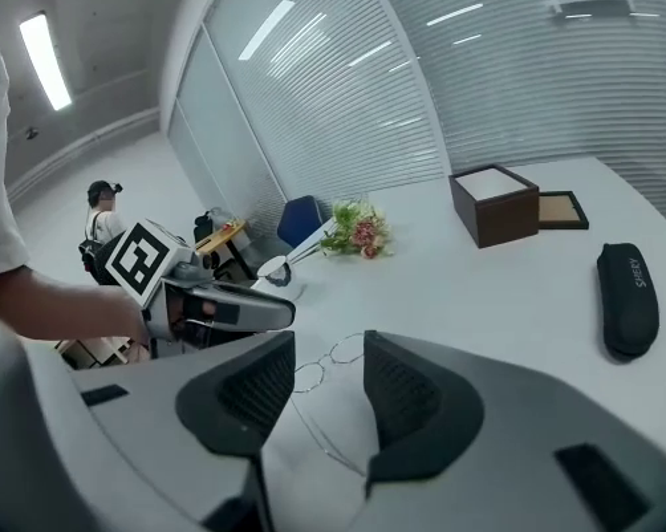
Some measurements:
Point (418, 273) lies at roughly 364mm from the camera.
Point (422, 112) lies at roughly 583mm from the camera.
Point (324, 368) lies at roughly 289mm from the camera.
